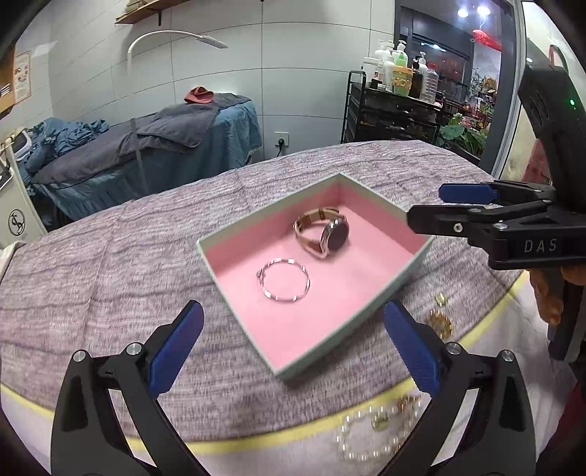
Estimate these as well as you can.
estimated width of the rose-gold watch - 5.9 cm.
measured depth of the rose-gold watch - 23.3 cm.
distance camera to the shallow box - 22.6 cm.
